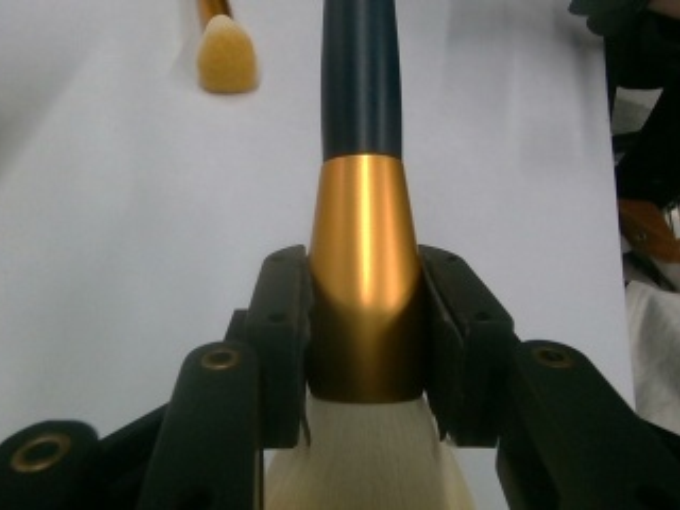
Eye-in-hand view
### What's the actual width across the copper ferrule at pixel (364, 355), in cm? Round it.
~2 cm

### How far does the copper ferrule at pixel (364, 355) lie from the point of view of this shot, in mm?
~77 mm

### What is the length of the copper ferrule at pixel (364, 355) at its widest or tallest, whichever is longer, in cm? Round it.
~4 cm

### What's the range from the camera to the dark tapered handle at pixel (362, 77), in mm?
~80 mm

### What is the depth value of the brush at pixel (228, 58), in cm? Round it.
~23 cm

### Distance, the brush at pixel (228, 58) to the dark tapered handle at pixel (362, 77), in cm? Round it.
~17 cm

